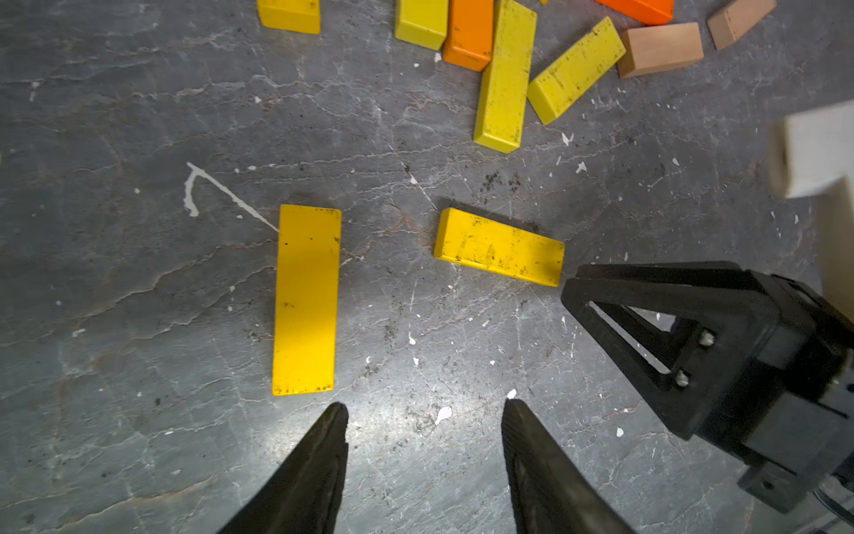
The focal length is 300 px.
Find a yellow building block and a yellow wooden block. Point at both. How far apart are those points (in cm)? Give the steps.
Yellow building block: at (585, 62), depth ≈ 21.6 cm
Yellow wooden block: at (499, 121), depth ≈ 19.2 cm
Difference across the image ≈ 8.5 cm
Depth difference = 21.6 − 19.2 = 2.4 cm
Total distance = √(difference across the image² + depth difference²) = √(8.5² + 2.4²) = 8.8 cm
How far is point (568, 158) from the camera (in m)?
0.228
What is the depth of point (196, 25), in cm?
15.1
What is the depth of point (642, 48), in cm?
23.6
